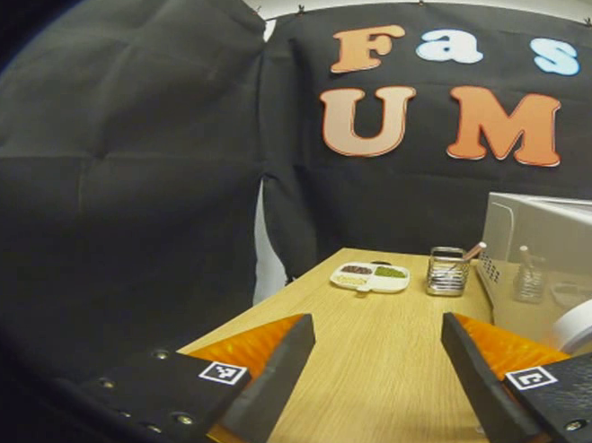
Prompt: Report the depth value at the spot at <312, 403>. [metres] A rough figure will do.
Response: 0.25 m

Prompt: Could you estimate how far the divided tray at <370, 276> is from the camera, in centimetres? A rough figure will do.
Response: 62 cm

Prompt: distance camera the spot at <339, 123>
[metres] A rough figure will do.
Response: 0.93 m

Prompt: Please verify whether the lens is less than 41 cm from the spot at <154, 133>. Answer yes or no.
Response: no

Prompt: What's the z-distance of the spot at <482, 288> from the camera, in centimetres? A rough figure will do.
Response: 53 cm

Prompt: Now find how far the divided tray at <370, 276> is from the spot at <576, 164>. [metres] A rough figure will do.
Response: 0.76 m

